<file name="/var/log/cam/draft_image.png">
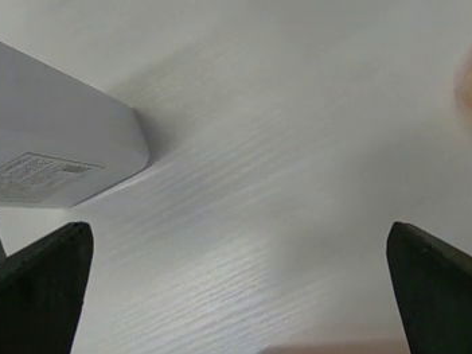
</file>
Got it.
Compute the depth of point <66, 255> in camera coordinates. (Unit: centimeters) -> Roughly 13.2 centimeters.
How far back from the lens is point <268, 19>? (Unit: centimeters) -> The camera is 32.4 centimeters from point <268, 19>.
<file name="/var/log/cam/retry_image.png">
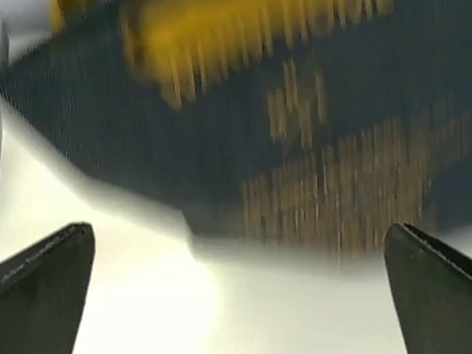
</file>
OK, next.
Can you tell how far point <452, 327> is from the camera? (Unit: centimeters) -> Somewhere near 10.3 centimeters.
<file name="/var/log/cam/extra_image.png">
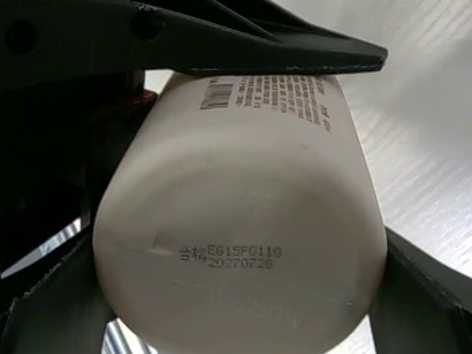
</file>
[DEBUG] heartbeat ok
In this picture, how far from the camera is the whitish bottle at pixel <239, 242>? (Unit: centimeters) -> The depth is 10.9 centimeters.
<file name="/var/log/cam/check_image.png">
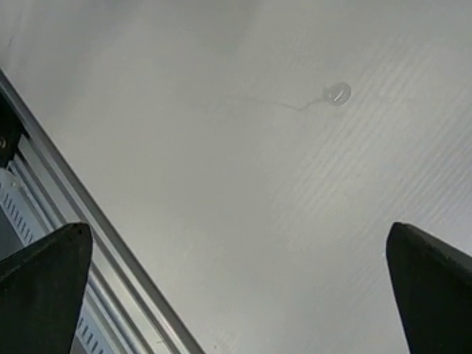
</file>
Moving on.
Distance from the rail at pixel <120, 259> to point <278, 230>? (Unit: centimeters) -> Looks like 20.1 centimeters.
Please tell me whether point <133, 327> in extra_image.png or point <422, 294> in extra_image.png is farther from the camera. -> Farther: point <133, 327> in extra_image.png
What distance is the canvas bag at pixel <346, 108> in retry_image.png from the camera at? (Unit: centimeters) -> Somewhere near 32.0 centimeters.
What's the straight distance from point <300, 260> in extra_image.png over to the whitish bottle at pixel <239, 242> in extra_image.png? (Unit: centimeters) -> I get 1.3 centimeters.
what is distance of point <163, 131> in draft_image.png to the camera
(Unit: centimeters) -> 33.5 centimeters from the camera.
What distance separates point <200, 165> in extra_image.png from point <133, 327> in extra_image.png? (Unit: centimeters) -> It's about 4.6 centimeters.
